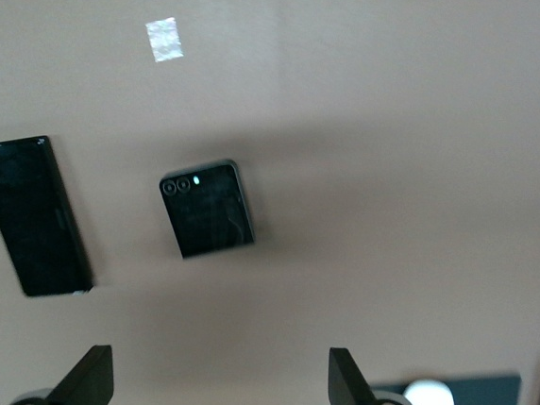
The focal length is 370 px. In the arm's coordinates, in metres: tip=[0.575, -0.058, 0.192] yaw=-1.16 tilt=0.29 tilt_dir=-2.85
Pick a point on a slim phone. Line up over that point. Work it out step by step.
Slim phone: pixel (18, 171)
Where the gripper would land: (239, 212)
Error right in the image ≈ -0.200 m
Error up in the image ≈ 0.040 m
Image right, in the arm's axes = (cos(yaw), sin(yaw)) = (cos(-1.16), sin(-1.16)) = (0.399, -0.917)
Image up, in the arm's axes = (-sin(yaw), cos(yaw)) = (0.917, 0.399)
Move = error right × image right + error up × image up = -0.200 × (0.399, -0.917) + 0.040 × (0.917, 0.399) = (-0.043, 0.199) m
Target = tip + move = (0.575, -0.058) + (-0.043, 0.199) = (0.532, 0.141) m
Length of the move = √((-0.043)² + 0.199²) = 0.204 m
Lined up before the move (within 0.02 m)? 0.204 ≥ 0.02, so no
